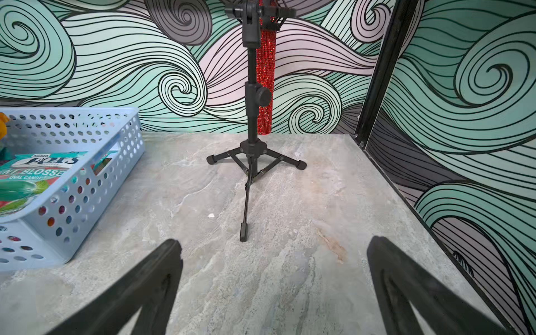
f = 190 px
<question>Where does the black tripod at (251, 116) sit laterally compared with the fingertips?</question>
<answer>3.0 centimeters left.</answer>
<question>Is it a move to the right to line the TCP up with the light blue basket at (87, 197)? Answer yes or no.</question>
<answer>No.</answer>
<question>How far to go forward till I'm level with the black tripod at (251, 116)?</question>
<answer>Around 23.3 centimeters.</answer>
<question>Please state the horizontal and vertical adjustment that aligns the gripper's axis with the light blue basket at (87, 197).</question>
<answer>24.8 centimeters left, 6.1 centimeters down.</answer>
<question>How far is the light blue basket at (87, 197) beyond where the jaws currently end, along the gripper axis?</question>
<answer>Around 14.3 centimeters.</answer>
